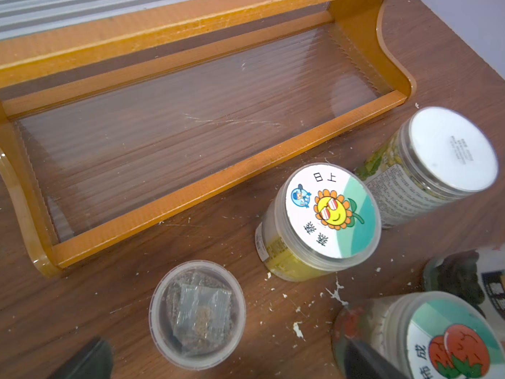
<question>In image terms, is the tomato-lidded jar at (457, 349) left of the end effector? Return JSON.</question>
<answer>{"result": false}</answer>
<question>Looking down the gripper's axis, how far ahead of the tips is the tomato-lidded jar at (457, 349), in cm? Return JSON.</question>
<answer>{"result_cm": 4.4}</answer>
